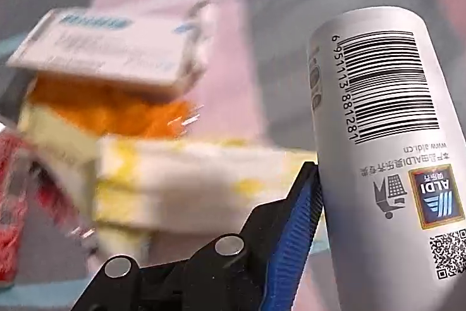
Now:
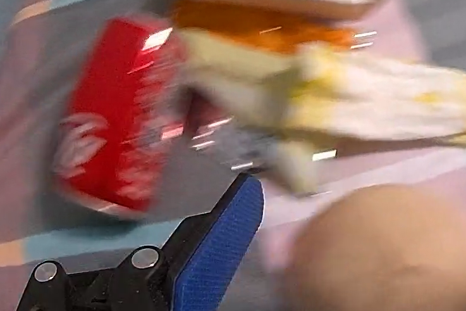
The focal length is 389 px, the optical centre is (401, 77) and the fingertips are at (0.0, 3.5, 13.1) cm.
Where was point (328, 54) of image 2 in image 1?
[126, 146]
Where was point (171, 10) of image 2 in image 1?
[30, 82]
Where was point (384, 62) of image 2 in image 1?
[198, 147]
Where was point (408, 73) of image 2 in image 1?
[225, 158]
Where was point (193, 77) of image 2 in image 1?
[42, 156]
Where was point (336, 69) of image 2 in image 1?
[135, 162]
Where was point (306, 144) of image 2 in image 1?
[119, 234]
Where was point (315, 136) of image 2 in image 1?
[124, 228]
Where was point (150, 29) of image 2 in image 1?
out of view
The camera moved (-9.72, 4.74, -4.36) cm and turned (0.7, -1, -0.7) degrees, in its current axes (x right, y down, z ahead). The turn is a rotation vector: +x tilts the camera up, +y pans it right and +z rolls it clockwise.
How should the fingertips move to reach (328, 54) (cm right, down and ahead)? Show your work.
Same point in image 1: (126, 146)
Lens distortion: too large to triangulate
Estimated depth: about 20.2 cm
Right of the camera = (x - centre x) * depth / focal length = (328 - 401) * 20.2 / 389 = -3.8 cm
Down from the camera = (y - centre y) * depth / focal length = (54 - 77) * 20.2 / 389 = -1.2 cm
From the fingertips = (right, down, depth) - fingertips = (-3.8, -1.2, 20.2) - (0.0, 3.5, 13.1) = (-3.8, -4.7, 7.1) cm
Between the fingers? no
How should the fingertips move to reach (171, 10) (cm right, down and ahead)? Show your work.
Same point in image 1: (30, 82)
Lens distortion: too large to triangulate
Estimated depth: about 22.5 cm
Right of the camera: about -15.4 cm
Down from the camera: about -4.5 cm
From the fingertips = (right, down, depth) - fingertips = (-15.4, -4.5, 22.5) - (0.0, 3.5, 13.1) = (-15.4, -8.0, 9.4) cm
Between the fingers? no
